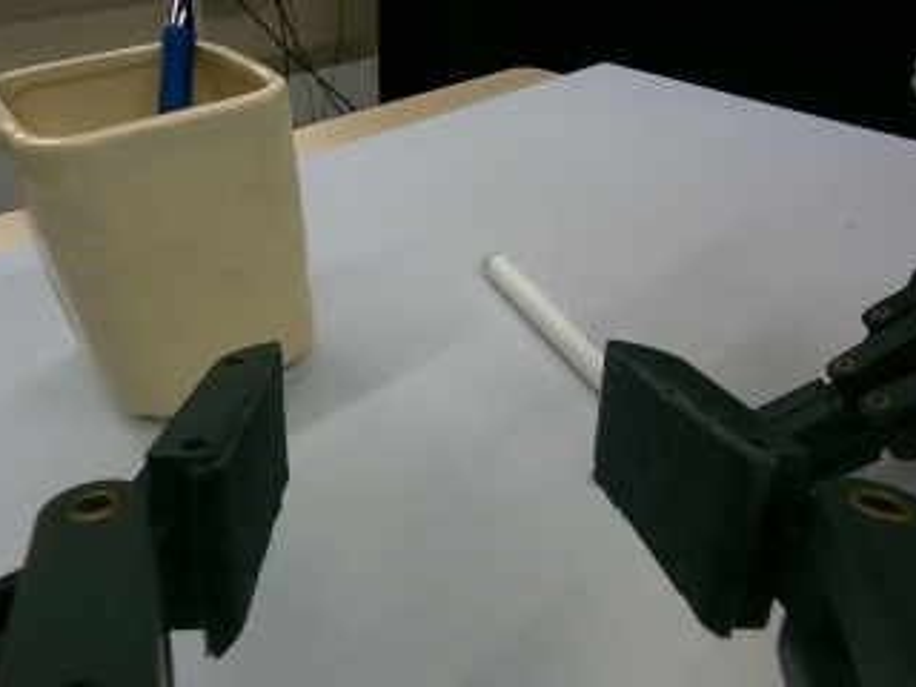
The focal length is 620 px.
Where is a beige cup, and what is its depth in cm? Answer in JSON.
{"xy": [161, 193], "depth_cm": 17.7}
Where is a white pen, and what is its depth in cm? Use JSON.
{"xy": [582, 353], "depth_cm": 25.3}
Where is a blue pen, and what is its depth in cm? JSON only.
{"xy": [178, 35], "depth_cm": 22.1}
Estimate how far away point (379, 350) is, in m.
0.266
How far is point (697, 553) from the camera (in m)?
0.078
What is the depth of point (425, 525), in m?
0.199
